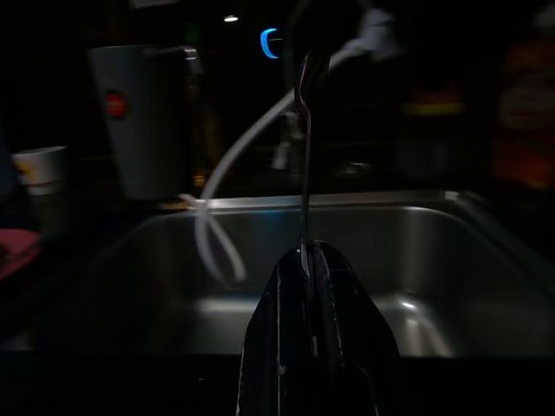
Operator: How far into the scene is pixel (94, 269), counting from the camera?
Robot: about 47.3 cm
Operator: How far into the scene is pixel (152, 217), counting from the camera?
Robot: about 60.6 cm
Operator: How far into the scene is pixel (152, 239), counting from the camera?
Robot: about 59.4 cm
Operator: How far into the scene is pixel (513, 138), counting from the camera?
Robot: about 51.5 cm
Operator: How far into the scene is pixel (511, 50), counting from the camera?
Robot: about 50.5 cm
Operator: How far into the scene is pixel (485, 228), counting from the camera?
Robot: about 46.6 cm
